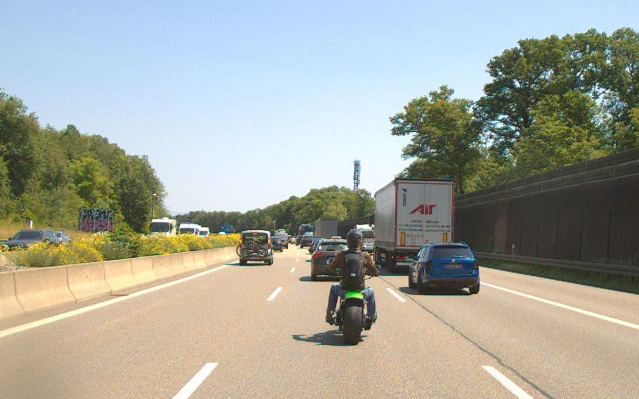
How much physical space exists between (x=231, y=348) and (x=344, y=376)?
302 cm

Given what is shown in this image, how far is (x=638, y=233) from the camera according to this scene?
33921 mm

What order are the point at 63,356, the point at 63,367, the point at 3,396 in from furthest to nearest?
1. the point at 63,356
2. the point at 63,367
3. the point at 3,396

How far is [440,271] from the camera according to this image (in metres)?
25.7

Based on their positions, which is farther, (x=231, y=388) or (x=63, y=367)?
(x=63, y=367)

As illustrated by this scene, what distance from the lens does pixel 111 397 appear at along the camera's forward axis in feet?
28.7

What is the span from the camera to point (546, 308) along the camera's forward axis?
20452mm

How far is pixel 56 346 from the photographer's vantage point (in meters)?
12.8

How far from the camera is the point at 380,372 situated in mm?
10495

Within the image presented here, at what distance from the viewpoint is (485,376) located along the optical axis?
1025cm

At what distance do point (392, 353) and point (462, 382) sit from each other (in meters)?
2.57

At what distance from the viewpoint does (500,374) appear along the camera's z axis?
34.5ft

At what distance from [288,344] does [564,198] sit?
3353 centimetres

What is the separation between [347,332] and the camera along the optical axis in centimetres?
1287

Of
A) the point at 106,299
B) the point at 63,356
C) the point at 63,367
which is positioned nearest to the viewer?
the point at 63,367

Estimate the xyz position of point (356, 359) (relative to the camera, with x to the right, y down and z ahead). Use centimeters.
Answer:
(48, 196, 1159)

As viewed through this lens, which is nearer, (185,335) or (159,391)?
(159,391)

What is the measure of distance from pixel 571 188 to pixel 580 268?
22.5 feet

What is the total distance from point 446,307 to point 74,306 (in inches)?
325

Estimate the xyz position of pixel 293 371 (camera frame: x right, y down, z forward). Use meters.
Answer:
(-0.31, 1.93, 10.64)

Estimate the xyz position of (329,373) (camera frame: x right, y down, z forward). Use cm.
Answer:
(11, 190, 1039)

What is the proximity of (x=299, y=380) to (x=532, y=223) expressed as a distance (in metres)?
42.6

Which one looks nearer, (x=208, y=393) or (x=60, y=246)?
(x=208, y=393)
